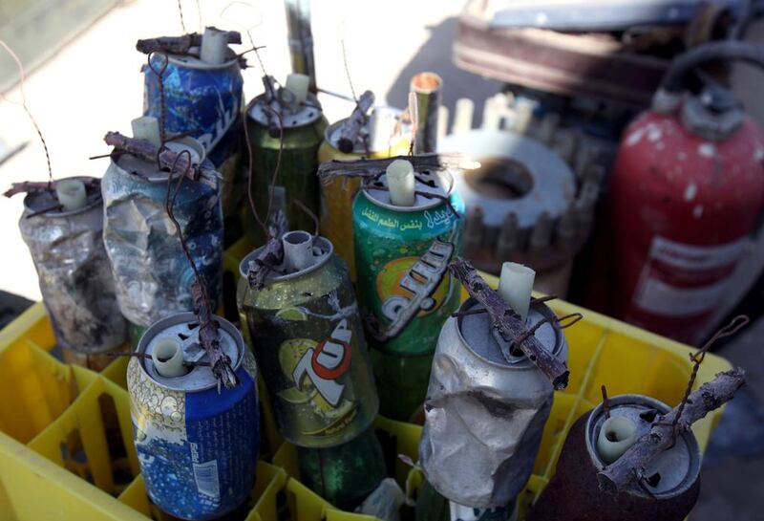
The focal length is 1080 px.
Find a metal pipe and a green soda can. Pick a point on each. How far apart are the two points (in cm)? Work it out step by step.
Metal pipe: at (427, 111), depth ≈ 73.1 cm
Green soda can: at (406, 280), depth ≈ 65.3 cm
Difference across the image ≈ 11.4 cm
Depth difference = 73.1 - 65.3 = 7.8 cm
Total distance = √(difference across the image² + depth difference²) = √(11.4² + 7.8²) = 13.8 cm
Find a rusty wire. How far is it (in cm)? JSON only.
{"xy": [176, 224], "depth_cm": 60.6}
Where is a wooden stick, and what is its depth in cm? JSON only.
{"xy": [383, 163], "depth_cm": 65.1}
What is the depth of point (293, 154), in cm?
71.4
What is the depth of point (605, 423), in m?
0.562
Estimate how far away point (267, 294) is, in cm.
60.1
